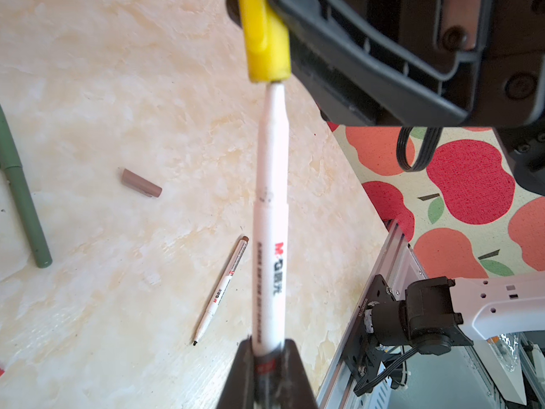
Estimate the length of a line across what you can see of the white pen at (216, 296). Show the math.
Real span ≈ 13.1 cm
Opposite edges: (194, 345), (245, 236)
Span in the image = sqrt((245 - 194)^2 + (345 - 236)^2) = 120 px
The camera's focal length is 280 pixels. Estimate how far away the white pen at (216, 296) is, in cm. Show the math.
Distance = focal length * real span / span in the image = 280 * 13.1 / 120 = 30.6 cm
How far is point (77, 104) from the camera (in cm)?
28.9
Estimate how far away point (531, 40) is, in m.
0.079
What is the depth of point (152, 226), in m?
0.295
